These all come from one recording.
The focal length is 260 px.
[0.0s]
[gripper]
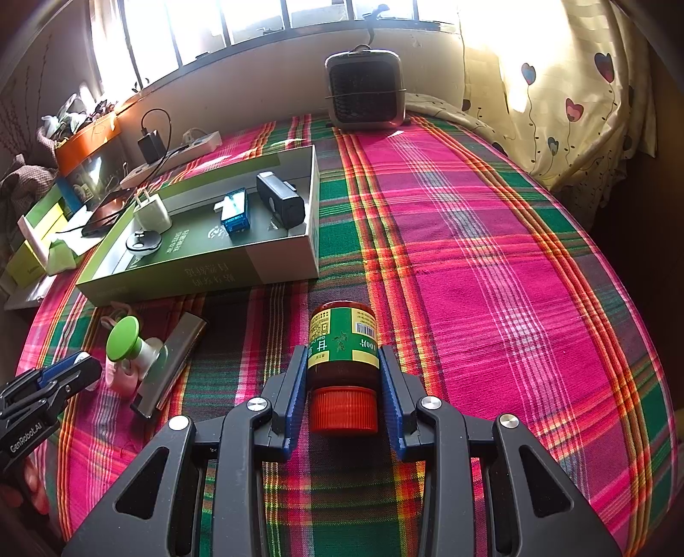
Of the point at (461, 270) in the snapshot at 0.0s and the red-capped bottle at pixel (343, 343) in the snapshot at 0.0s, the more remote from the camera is the point at (461, 270) in the snapshot at 0.0s.
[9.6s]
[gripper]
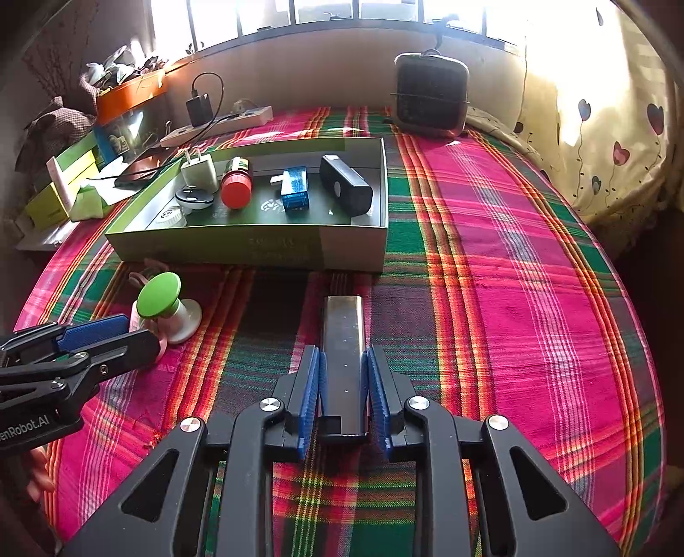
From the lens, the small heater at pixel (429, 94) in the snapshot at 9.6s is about 28.8 centimeters away.
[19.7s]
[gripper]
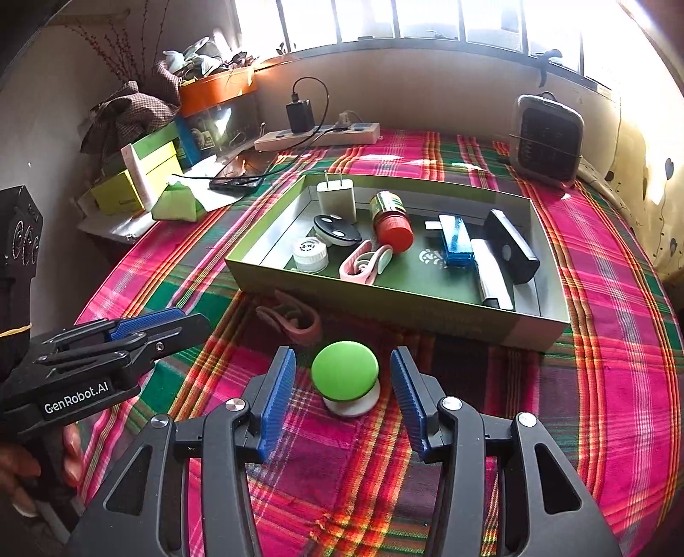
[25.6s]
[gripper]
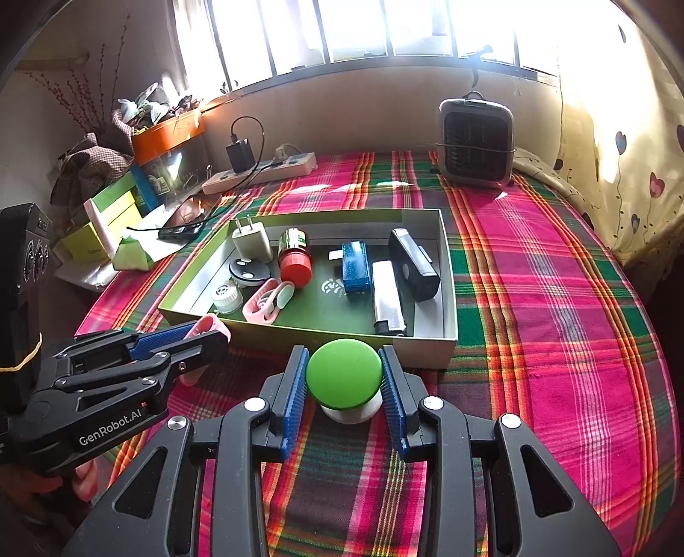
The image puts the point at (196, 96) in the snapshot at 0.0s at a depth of 43.7 centimeters.
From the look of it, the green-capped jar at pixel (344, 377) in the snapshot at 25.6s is 10.5 centimeters from the camera.
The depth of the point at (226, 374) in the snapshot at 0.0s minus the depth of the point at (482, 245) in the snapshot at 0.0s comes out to -3.6 centimeters.
